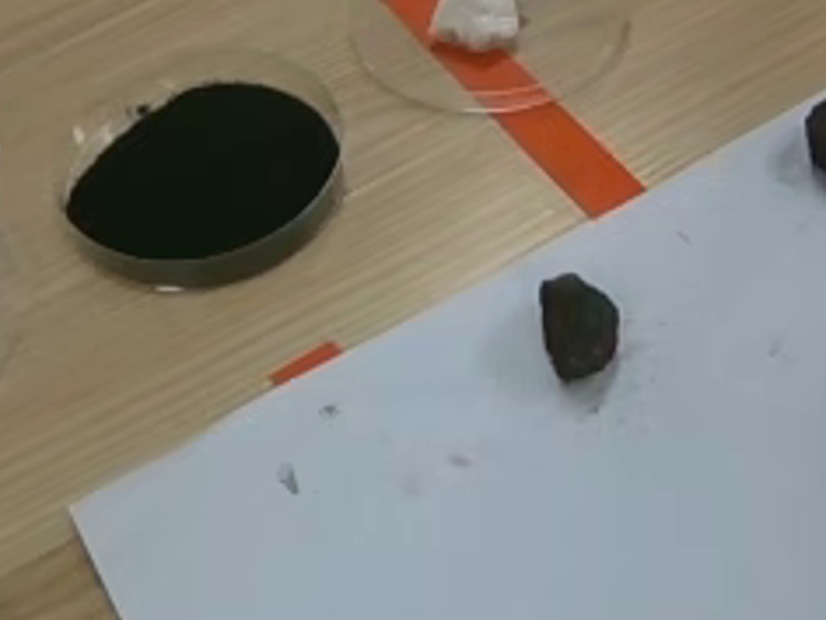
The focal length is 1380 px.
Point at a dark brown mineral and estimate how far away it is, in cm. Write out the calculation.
Position in the image: (579, 324)
Endpoints: (579, 278), (579, 380)
Apparent size = 380 − 278 = 102 px
Actual size ≈ 2.6 cm
Depth = focal length × actual size / apparent size = 1380 × 2.6 / 102 = 35.2 cm
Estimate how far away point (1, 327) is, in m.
0.386
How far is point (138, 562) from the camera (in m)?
0.331
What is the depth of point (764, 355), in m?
0.357
